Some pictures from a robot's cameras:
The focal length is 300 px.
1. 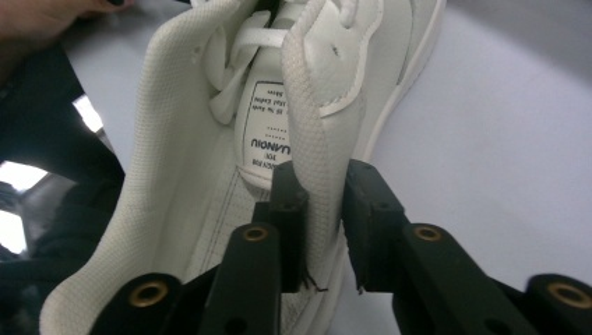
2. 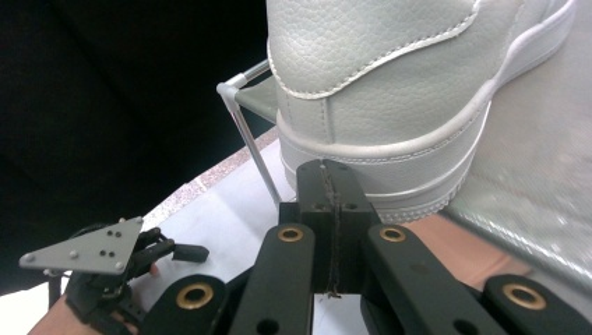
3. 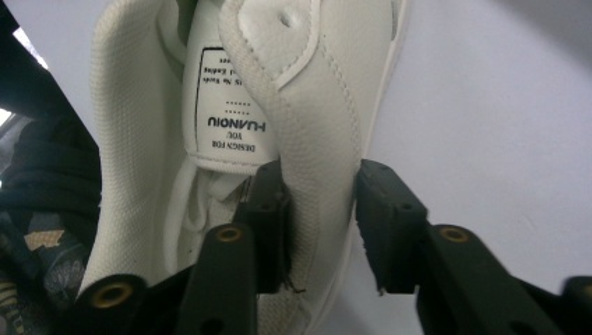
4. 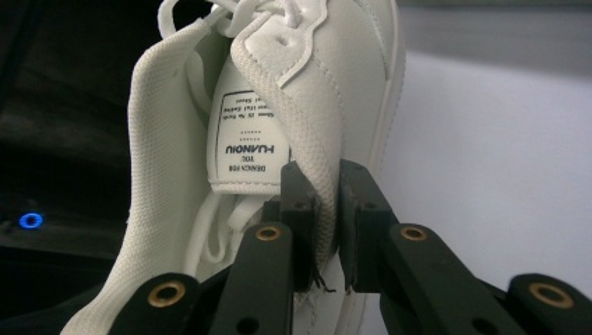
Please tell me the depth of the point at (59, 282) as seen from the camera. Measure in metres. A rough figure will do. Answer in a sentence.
It's roughly 1.16 m from the lens.
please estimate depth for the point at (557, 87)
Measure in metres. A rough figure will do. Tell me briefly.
Approximately 0.18 m.
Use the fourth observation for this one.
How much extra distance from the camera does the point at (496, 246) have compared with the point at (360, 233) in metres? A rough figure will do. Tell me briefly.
Something like 0.11 m.
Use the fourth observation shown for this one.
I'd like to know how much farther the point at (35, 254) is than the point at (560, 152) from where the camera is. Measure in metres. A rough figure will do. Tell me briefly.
Roughly 0.96 m farther from the camera.
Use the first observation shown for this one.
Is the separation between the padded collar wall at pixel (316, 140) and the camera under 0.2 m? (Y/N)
Y
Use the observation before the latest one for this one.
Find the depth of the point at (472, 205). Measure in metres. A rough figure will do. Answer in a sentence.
It's 0.15 m away.
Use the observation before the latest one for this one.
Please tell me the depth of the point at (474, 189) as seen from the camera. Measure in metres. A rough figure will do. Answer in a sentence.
That's 0.15 m.
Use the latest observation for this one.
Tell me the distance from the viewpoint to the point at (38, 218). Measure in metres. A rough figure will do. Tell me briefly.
Somewhere near 1.14 m.
